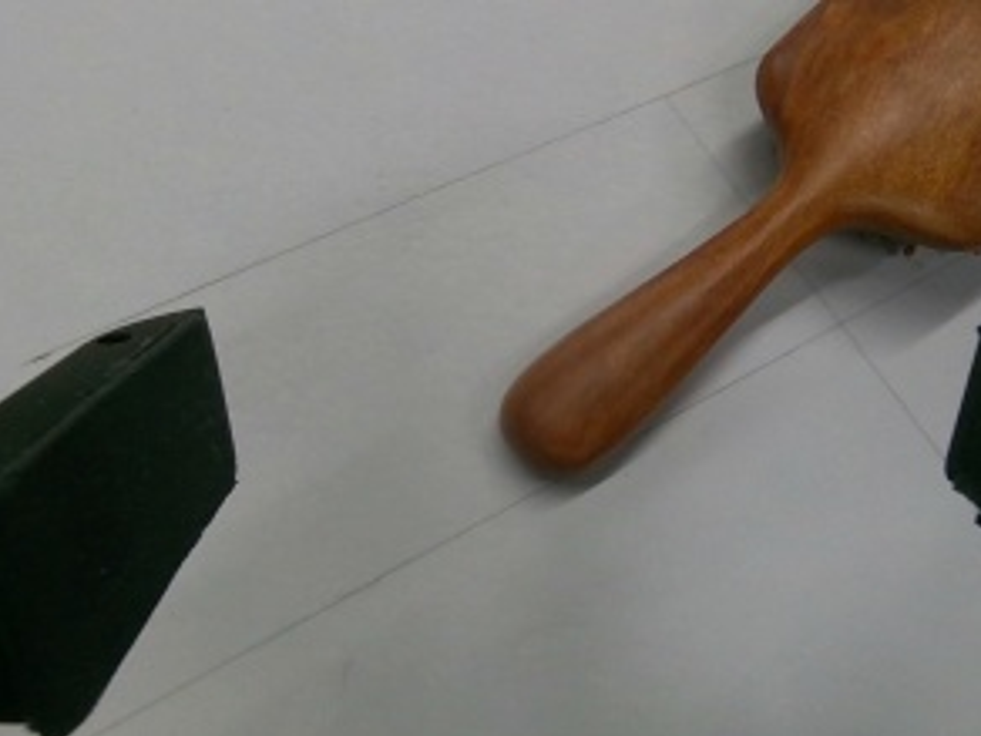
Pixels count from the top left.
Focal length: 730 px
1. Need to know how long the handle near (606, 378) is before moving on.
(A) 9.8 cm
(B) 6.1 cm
(A) 9.8 cm
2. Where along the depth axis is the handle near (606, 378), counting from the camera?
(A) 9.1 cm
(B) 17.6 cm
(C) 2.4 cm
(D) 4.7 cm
(B) 17.6 cm
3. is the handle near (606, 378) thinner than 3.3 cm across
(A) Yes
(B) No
(A) Yes
